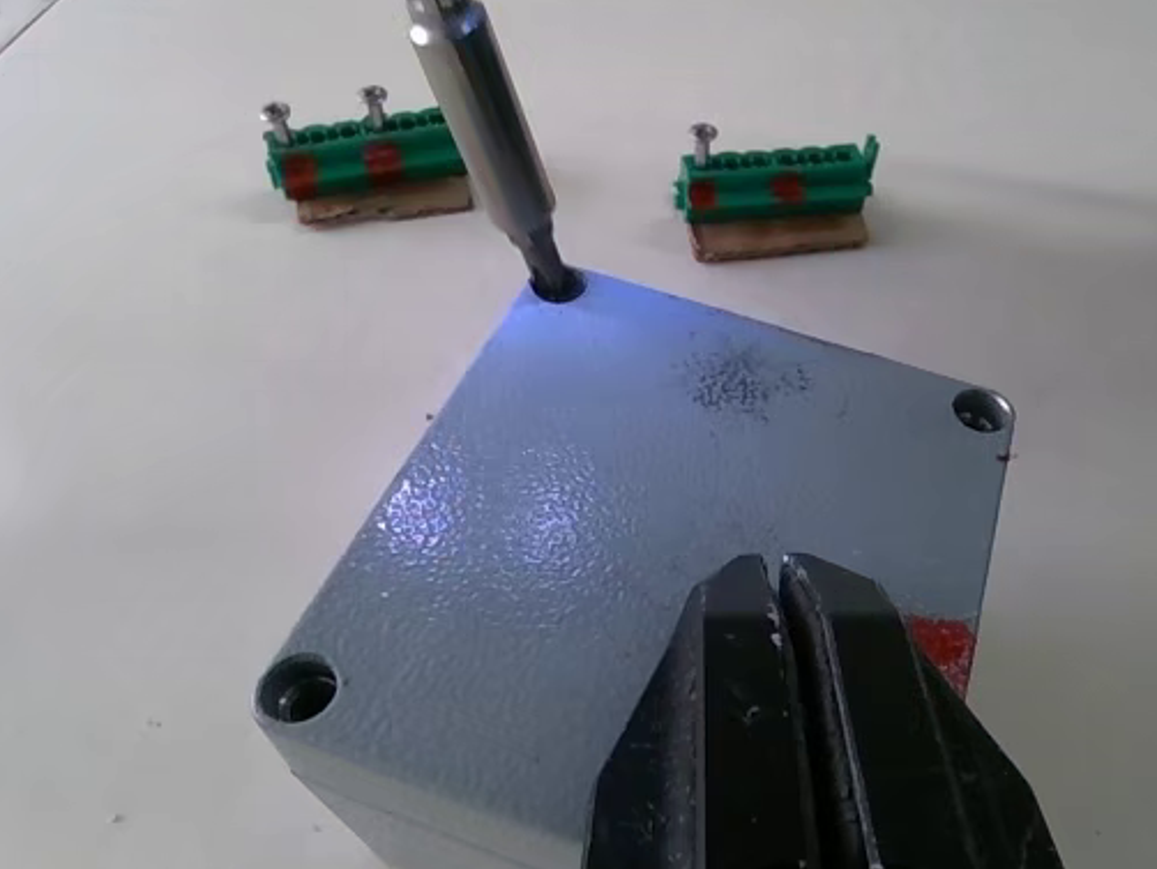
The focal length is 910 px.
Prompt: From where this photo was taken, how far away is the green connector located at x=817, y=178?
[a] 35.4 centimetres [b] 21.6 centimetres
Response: [b]

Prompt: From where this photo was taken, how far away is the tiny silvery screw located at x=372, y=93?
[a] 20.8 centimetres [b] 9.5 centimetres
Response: [a]

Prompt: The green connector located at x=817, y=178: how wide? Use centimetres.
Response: 1.5 centimetres.

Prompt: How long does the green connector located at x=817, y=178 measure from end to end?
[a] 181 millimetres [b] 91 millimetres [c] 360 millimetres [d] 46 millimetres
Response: [d]

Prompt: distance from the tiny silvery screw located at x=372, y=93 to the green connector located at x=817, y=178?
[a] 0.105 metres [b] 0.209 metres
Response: [a]

